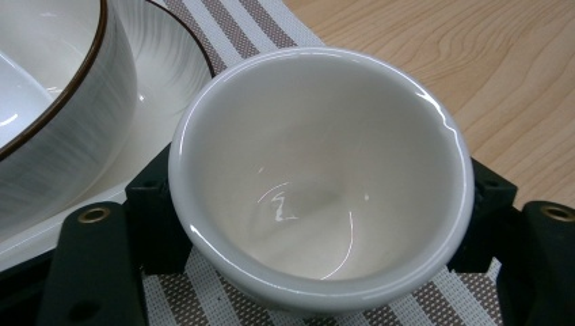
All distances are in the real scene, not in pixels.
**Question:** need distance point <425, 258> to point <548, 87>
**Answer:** Approximately 7.2 inches

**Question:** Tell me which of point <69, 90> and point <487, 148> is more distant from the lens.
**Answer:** Point <487, 148>

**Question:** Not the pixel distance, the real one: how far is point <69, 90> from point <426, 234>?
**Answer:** Approximately 3.9 inches

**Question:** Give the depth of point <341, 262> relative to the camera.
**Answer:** Approximately 4.4 inches

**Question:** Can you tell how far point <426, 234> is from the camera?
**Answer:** Approximately 2.9 inches

